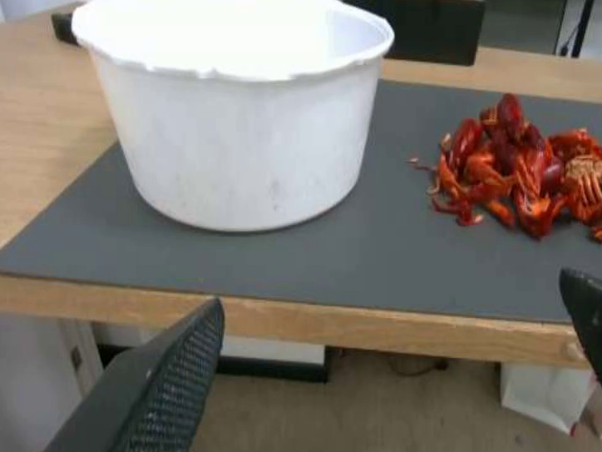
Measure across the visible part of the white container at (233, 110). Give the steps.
Real size ≈ 17.2 cm
Edges: (110, 110), (371, 110)
Apparent size = 371 - 110 = 261 px
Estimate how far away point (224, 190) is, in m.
0.255
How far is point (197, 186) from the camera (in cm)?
25.3
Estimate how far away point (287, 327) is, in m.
0.248
